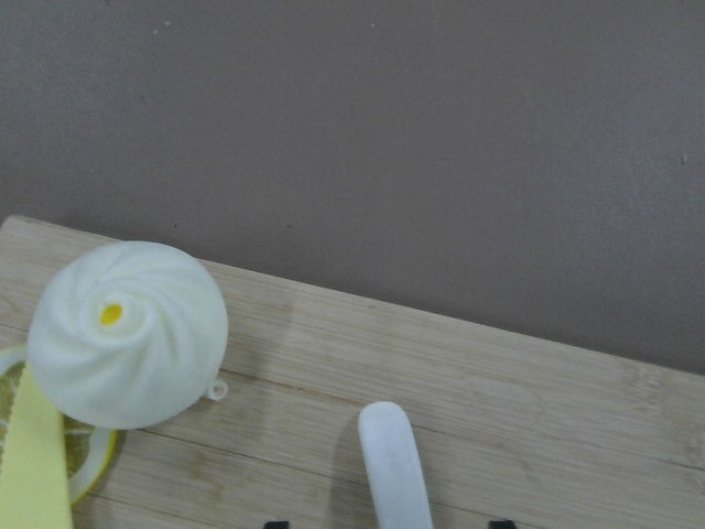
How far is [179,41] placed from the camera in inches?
9.45

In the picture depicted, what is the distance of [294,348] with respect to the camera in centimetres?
18.3

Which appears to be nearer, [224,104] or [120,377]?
[120,377]

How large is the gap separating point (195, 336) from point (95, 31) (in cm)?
17.3

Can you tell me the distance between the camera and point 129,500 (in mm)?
163

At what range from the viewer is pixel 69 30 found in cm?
23.8

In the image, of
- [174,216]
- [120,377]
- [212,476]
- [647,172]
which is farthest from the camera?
[647,172]

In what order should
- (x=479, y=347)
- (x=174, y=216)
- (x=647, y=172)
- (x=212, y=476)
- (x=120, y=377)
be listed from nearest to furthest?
(x=120, y=377), (x=212, y=476), (x=479, y=347), (x=174, y=216), (x=647, y=172)

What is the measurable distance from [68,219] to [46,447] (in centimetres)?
9.3

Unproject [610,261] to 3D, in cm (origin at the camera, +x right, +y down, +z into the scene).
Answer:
(11.0, -0.2, 21.8)

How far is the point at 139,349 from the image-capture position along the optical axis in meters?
0.14

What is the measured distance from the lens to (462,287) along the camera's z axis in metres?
0.21

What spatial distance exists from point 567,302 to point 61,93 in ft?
0.78

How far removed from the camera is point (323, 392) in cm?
17.9

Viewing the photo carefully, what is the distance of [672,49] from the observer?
257 millimetres

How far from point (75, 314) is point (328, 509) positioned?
99mm

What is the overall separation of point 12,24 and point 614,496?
0.32 meters

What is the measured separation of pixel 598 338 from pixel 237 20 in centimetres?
21.7

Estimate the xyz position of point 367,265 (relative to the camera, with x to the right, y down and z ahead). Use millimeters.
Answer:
(6, -1, 211)

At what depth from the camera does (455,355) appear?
186 millimetres

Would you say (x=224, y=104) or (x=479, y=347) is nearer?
(x=479, y=347)

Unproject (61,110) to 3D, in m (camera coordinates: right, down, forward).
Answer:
(-0.128, -0.069, 0.225)

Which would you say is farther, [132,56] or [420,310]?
[132,56]
